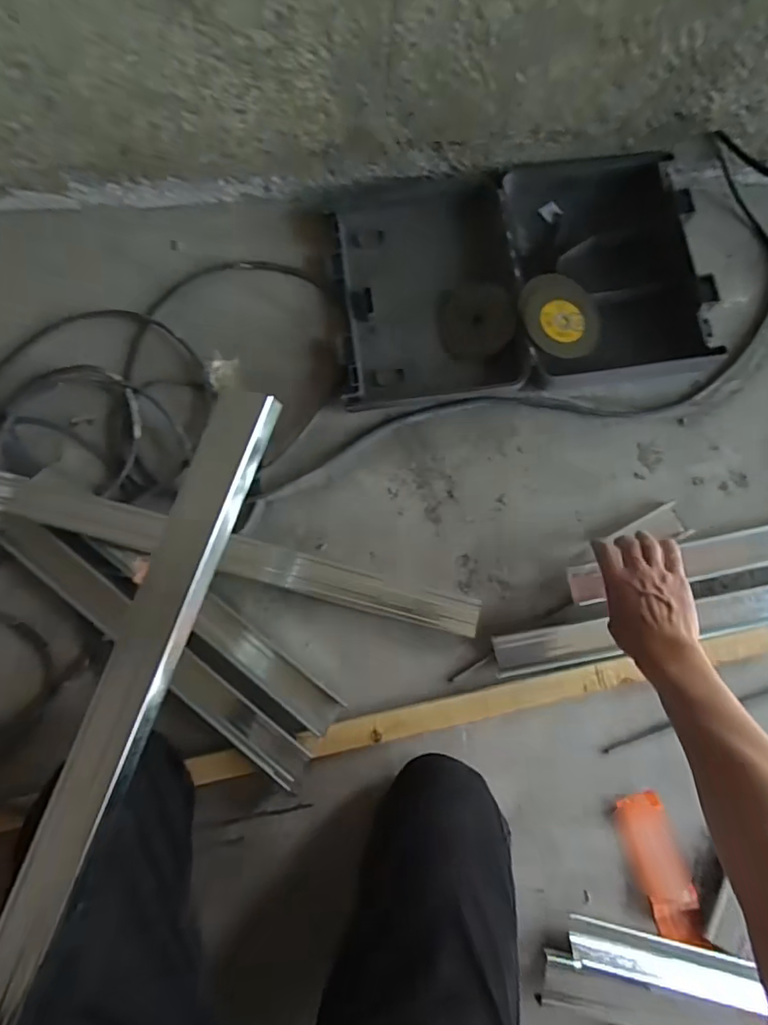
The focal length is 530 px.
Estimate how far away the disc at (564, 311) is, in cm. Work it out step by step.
Endpoints: (559, 274), (559, 358)
Real size ≈ 11.2 cm
Apparent size = 358 - 274 = 84 px
Distance = focal length · real size / apparent size = 530 · 11.2 / 84 = 70.7 cm
